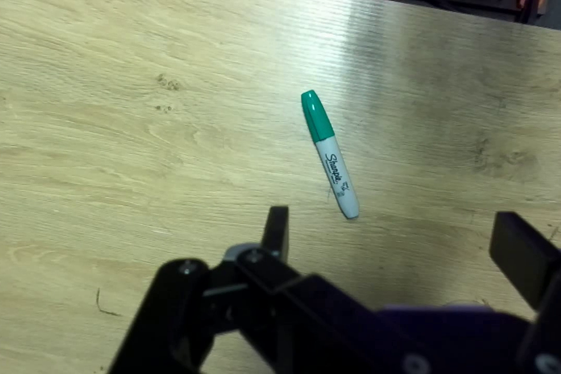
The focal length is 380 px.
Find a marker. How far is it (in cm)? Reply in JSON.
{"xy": [321, 130], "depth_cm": 38.8}
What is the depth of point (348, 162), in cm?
40.8
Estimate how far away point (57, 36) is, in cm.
40.3
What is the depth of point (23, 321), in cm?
45.5
